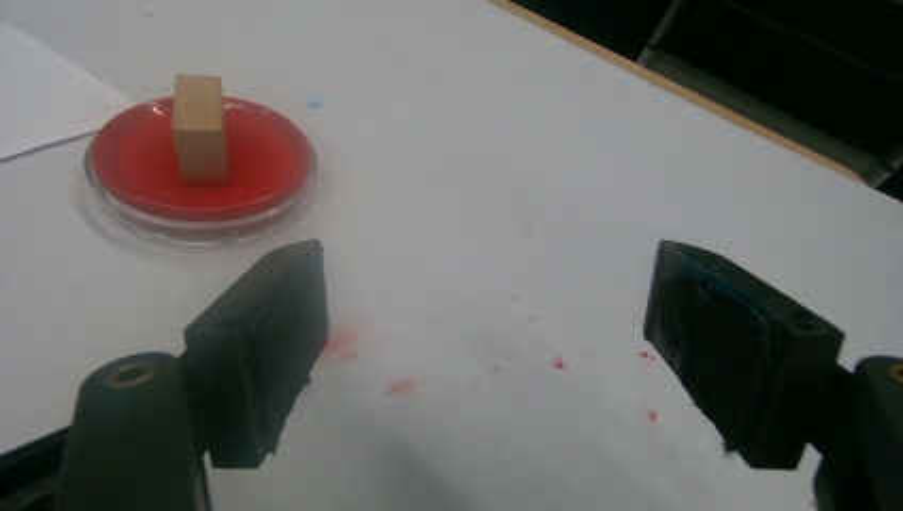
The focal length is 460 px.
how long is the block near [199, 126]
(in metres)
Answer:
0.040 metres end to end.
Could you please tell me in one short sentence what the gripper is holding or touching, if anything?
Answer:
The gripper is not holding anything.
Which is farther away in this picture, the dish near [269, 162] or the block near [199, 126]?
Answer:
I'd go with the dish.
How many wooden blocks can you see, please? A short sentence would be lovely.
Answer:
There is one wooden block.
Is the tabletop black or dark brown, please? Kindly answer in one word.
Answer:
White.
